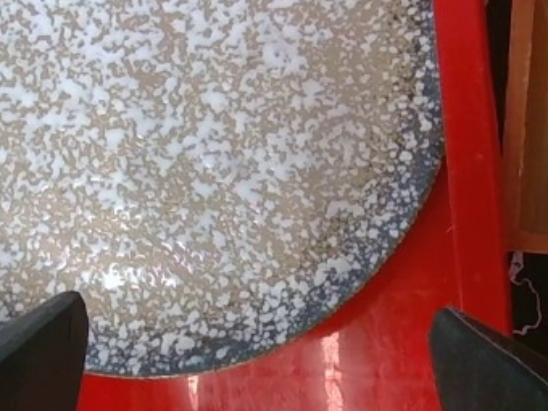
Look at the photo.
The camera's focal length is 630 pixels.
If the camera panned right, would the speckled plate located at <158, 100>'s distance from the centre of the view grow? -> Yes
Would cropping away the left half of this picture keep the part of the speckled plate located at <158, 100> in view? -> No
